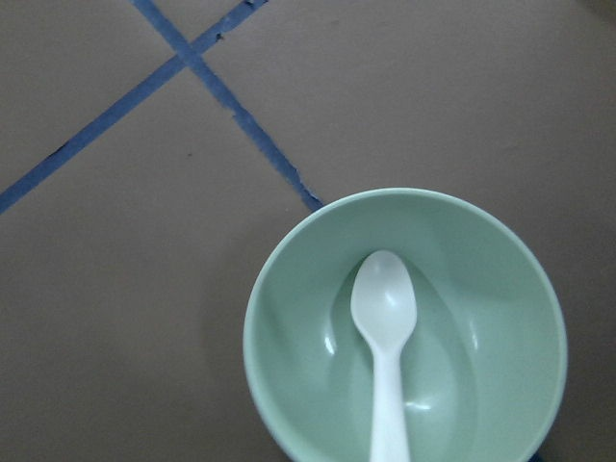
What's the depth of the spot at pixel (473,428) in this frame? around 8.4 in
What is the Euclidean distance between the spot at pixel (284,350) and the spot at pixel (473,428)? around 3.8 in
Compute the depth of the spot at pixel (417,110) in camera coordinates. around 10.1 in
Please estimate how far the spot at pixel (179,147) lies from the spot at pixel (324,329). around 5.2 in
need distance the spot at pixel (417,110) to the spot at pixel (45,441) around 10.9 in
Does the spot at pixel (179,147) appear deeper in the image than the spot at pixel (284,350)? yes
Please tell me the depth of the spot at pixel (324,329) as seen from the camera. around 9.3 in
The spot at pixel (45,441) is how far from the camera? around 9.6 in
